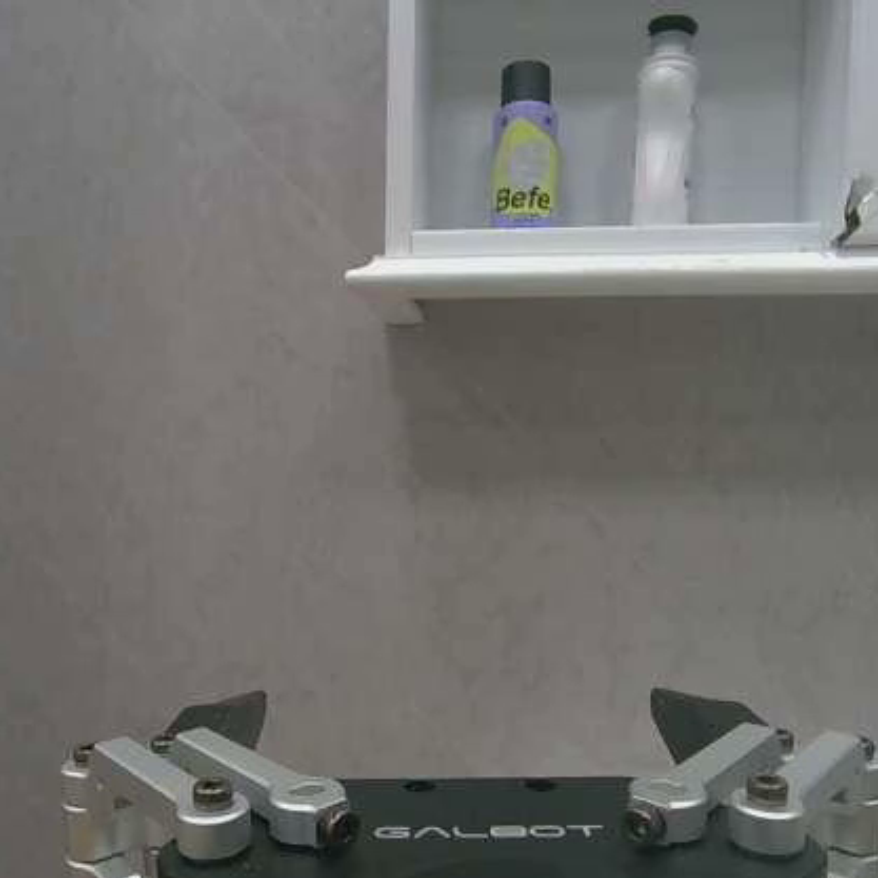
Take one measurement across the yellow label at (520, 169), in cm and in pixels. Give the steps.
True size: about 4.3 cm
Opposite edges: (493, 169), (559, 169)
Apparent size = 559 - 493 = 66 px
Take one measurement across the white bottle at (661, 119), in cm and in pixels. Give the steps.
True size: about 3.5 cm
Opposite edges: (639, 119), (693, 121)
Apparent size = sqrt((693 - 639)^2 + (121 - 119)^2) = 54 px
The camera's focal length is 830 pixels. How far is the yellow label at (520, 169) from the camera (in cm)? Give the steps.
Distance = focal length * true size / apparent size = 830 * 4.3 / 66 = 54.1 cm
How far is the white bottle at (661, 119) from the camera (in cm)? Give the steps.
Distance = focal length * true size / apparent size = 830 * 3.5 / 54 = 53.8 cm
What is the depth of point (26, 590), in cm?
68.9
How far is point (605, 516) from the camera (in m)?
0.62
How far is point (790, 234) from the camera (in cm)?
49.2
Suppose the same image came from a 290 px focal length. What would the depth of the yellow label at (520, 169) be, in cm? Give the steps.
Distance = focal length * true size / apparent size = 290 * 4.3 / 66 = 18.9 cm
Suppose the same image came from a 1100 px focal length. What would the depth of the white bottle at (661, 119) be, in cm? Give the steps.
Distance = focal length * true size / apparent size = 1100 * 3.5 / 54 = 71.3 cm
